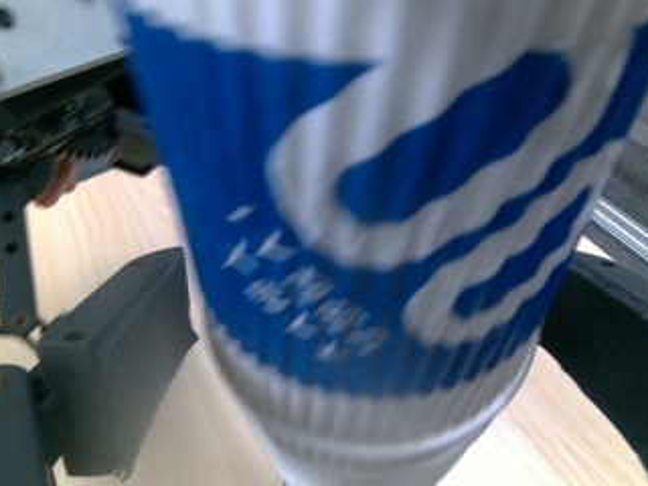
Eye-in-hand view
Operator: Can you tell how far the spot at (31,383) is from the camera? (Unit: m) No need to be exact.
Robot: 0.06
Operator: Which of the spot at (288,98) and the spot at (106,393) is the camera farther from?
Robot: spot at (106,393)
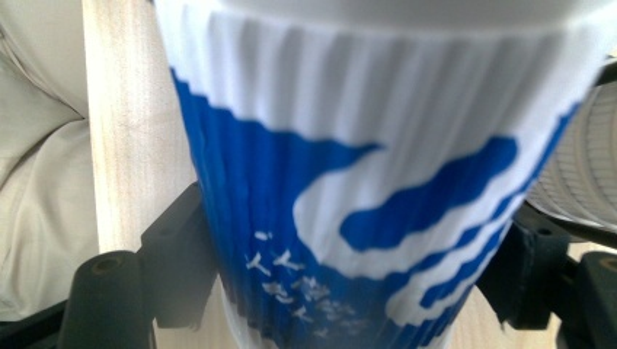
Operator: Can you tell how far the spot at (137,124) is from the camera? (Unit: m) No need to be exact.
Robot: 0.18
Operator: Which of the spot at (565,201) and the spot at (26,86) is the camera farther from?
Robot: spot at (26,86)
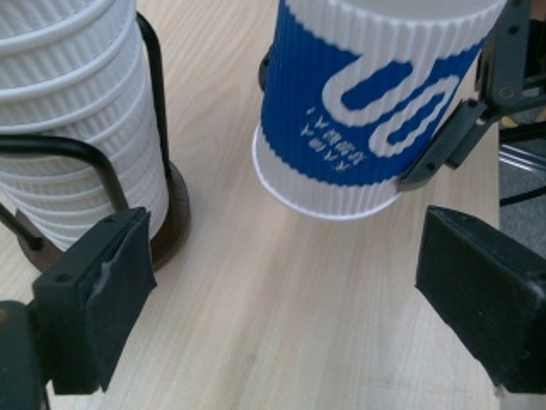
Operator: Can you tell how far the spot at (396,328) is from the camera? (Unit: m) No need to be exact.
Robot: 0.24
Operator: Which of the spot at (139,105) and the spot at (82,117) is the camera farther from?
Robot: spot at (139,105)
